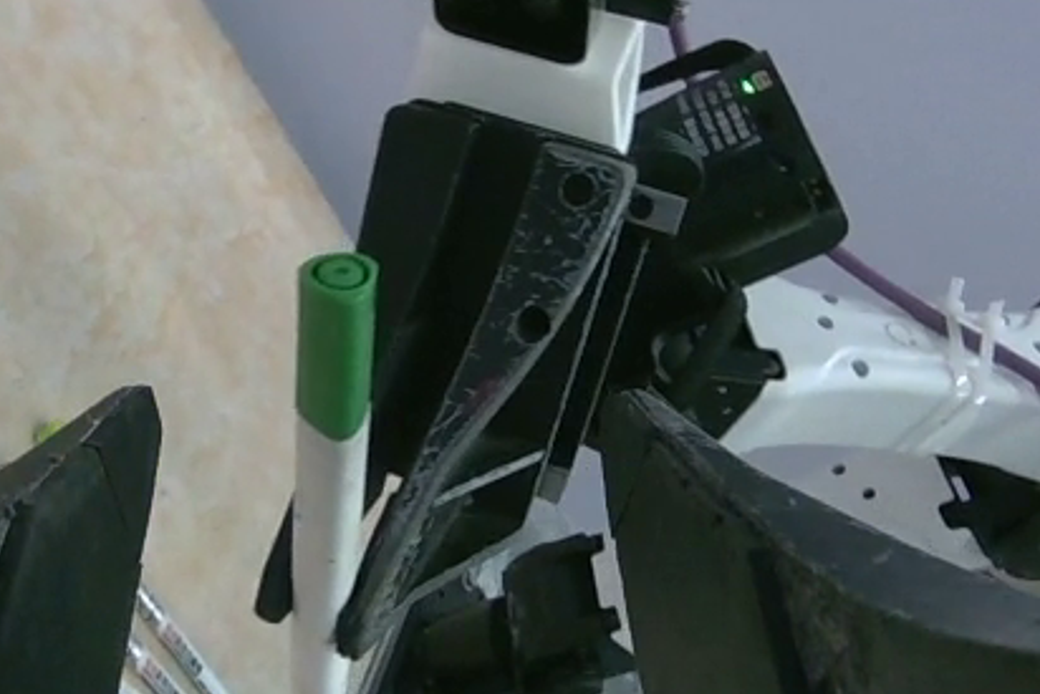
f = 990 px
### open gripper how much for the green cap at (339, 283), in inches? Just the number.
0.5

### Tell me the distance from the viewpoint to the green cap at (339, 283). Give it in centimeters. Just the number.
14.8

